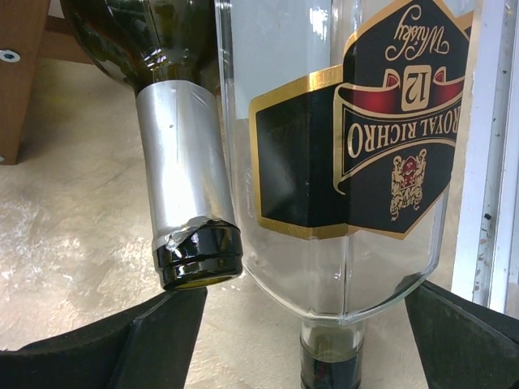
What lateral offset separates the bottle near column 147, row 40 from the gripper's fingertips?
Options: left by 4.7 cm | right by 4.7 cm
left by 4.7 cm
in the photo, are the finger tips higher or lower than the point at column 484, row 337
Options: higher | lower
higher
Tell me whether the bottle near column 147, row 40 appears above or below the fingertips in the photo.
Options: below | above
above
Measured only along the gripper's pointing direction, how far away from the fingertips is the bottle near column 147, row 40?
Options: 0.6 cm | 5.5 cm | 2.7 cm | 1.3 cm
2.7 cm
